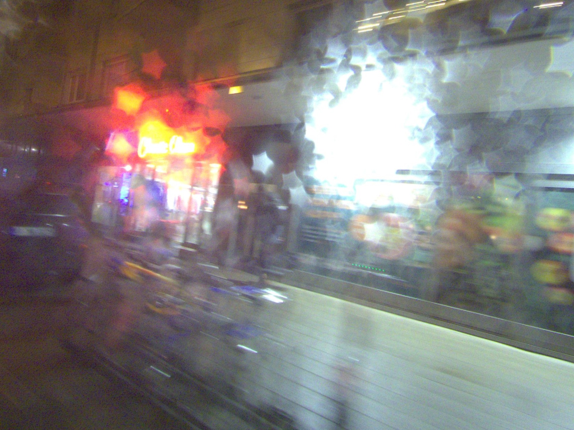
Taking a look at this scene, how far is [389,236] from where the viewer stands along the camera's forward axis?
6423 mm

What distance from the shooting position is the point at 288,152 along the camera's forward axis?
26.0 ft

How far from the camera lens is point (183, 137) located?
5.17 meters

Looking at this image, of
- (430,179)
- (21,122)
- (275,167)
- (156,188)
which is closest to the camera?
(430,179)

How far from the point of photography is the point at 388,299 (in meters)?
6.28

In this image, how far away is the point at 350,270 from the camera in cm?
676

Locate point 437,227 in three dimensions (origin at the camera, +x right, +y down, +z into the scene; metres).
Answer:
(2.51, 0.21, 5.94)

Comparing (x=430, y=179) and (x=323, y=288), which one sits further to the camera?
(x=323, y=288)

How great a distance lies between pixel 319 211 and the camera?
7297 millimetres

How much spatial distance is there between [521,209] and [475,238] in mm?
742

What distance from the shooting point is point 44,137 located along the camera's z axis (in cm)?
1606

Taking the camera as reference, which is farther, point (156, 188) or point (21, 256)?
point (156, 188)

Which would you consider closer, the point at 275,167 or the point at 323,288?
the point at 323,288

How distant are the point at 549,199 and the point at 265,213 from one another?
14.5 feet

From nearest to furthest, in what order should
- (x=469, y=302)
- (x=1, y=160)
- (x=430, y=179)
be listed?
(x=469, y=302)
(x=430, y=179)
(x=1, y=160)

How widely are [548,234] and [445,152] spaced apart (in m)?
1.90

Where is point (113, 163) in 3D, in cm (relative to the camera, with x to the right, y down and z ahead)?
(-607, -174, 1229)

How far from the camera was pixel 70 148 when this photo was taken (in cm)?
1435

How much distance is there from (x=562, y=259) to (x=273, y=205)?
14.7 feet

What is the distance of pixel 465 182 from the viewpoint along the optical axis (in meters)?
5.80

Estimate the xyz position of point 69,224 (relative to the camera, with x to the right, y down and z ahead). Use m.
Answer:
(-3.16, 0.13, 5.08)

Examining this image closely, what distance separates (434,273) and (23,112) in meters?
15.6

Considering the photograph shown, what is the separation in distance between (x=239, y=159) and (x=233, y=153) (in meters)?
0.32
